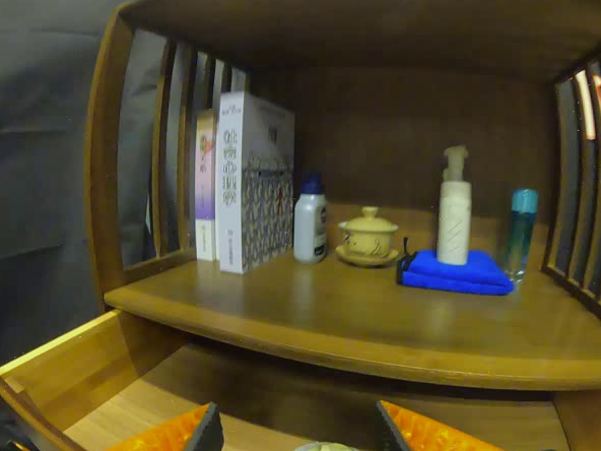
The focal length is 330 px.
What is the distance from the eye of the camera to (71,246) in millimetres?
780

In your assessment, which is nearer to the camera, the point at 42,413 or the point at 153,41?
the point at 42,413

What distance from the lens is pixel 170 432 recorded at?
0.096 metres

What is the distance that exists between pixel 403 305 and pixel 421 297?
0.121 ft

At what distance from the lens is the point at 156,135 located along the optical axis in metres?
0.371

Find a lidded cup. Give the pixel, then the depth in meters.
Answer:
(368,237), 0.424 meters

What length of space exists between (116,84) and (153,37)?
2.920ft

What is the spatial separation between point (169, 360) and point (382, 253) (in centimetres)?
31.5

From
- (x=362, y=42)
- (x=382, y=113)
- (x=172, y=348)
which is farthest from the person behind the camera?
(x=382, y=113)

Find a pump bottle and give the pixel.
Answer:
(455, 208)

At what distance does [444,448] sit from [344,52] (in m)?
0.548

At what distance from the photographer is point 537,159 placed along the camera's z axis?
43.1cm

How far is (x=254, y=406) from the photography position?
274mm

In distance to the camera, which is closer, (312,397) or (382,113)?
(312,397)

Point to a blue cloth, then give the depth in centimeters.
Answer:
(458, 275), 34.8 centimeters

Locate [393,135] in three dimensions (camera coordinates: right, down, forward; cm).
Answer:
(15.1, -17.2, 51.5)

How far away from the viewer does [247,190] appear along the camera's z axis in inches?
15.56

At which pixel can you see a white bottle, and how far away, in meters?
(309, 221), 0.435 meters

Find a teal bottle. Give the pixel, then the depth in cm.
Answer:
[521,232], 37.6 cm

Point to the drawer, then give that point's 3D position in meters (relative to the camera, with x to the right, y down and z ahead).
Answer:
(113, 376), at (-0.196, 0.172, 0.271)

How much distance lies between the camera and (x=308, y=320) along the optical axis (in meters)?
0.269

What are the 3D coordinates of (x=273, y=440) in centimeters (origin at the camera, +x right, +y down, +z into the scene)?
(-2.3, 20.7, 22.6)

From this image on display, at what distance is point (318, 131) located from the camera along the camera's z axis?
22.00 inches
